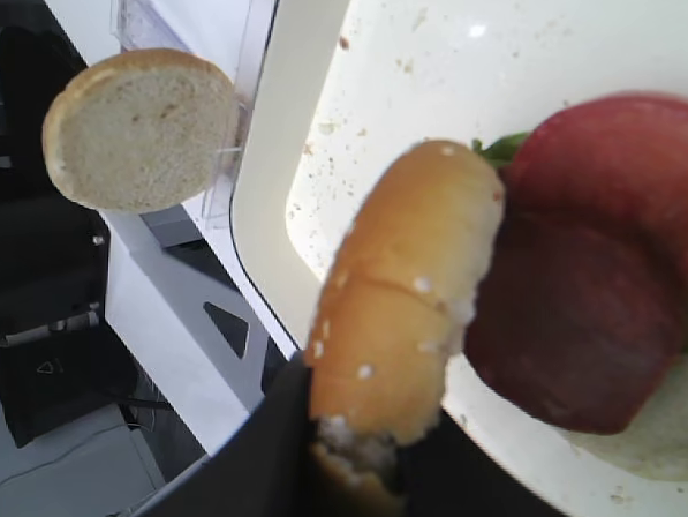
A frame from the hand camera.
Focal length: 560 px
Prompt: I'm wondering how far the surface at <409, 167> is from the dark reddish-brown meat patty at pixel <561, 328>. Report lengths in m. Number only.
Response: 0.06

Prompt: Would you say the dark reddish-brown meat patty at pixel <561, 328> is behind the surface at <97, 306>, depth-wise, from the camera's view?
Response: No.

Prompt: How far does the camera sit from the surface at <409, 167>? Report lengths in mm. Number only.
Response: 94

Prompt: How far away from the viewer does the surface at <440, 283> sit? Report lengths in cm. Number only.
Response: 8

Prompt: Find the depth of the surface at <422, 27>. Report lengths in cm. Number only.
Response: 18

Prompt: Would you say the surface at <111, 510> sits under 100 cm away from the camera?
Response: No.

